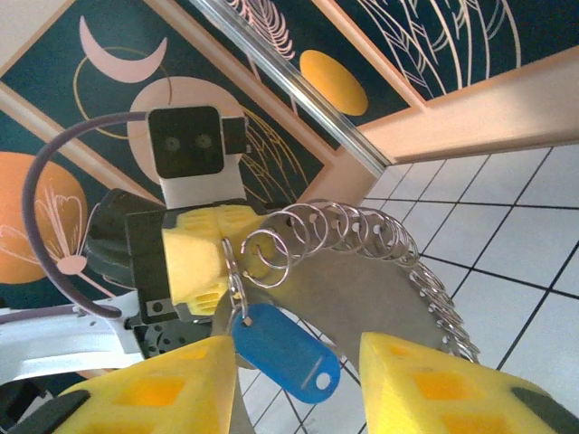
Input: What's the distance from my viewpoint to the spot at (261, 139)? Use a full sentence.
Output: The range from the camera to the spot at (261, 139) is 829 millimeters.
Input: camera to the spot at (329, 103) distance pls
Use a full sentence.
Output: The depth of the spot at (329, 103) is 831 millimeters.
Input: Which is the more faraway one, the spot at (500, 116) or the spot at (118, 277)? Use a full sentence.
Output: Between the spot at (500, 116) and the spot at (118, 277), the greater distance from the camera belongs to the spot at (500, 116).
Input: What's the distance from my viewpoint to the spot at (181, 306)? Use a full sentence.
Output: Seen from the camera, the spot at (181, 306) lies at a depth of 163 millimeters.
